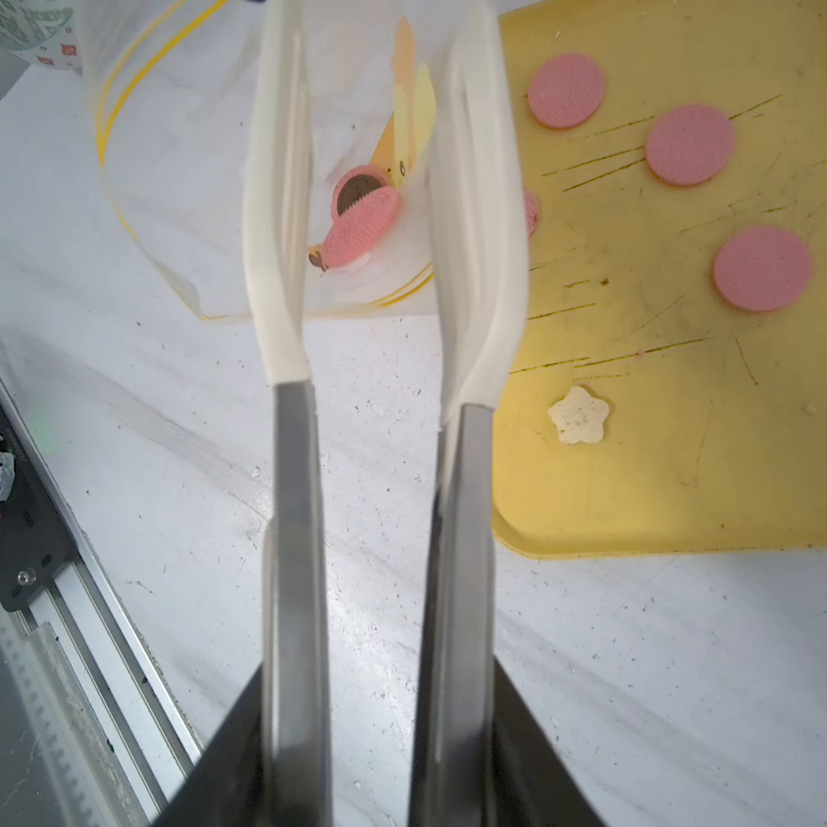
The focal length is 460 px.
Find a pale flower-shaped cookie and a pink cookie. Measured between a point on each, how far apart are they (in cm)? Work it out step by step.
Pale flower-shaped cookie: pixel (578, 415), depth ≈ 25.4 cm
Pink cookie: pixel (564, 96), depth ≈ 27.5 cm
Difference in the image plane ≈ 17.7 cm
Depth difference = 27.5 - 25.4 = 2.1 cm
Straight-line distance = sqrt(difference in the image plane^2 + depth difference^2) = sqrt(17.7^2 + 2.1^2) = 17.8 cm
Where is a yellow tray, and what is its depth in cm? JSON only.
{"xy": [785, 429], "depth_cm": 23.4}
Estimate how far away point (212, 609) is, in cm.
31.0
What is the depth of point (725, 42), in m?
0.259
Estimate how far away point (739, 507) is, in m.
0.235
